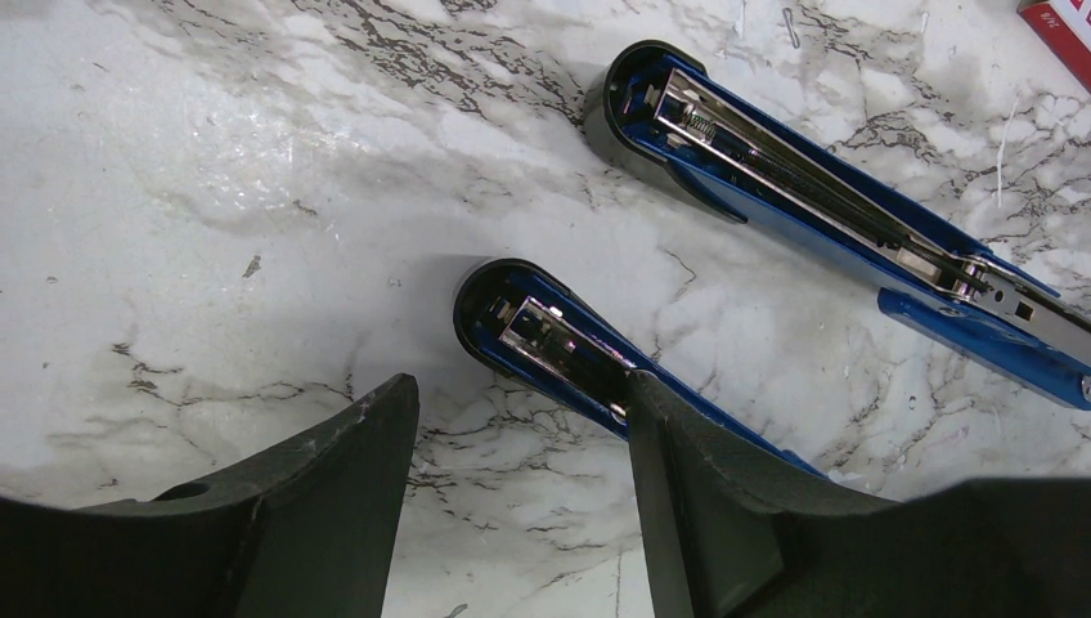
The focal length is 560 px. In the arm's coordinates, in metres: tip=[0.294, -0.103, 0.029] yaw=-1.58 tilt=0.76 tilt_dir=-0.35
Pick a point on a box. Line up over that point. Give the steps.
Box: pixel (1062, 31)
Where the gripper would land: (523, 385)
Offset right in the picture ≈ 0.205 m
Offset up in the picture ≈ 0.112 m
Picture right, in the arm's axes = (cos(yaw), sin(yaw)) = (cos(-1.58), sin(-1.58)) = (-0.009, -1.000)
Picture up, in the arm's axes = (-sin(yaw), cos(yaw)) = (1.000, -0.009)
Move = offset right · picture right + offset up · picture up = 0.205 · (-0.009, -1.000) + 0.112 · (1.000, -0.009) = (0.110, -0.206) m
New position = tip + move = (0.294, -0.103) + (0.110, -0.206) = (0.404, -0.309) m
Length of the move = √(0.110² + (-0.206)²) = 0.234 m
Lined up to begin with (within 0.02 m)? 0.234 ≥ 0.02, so no
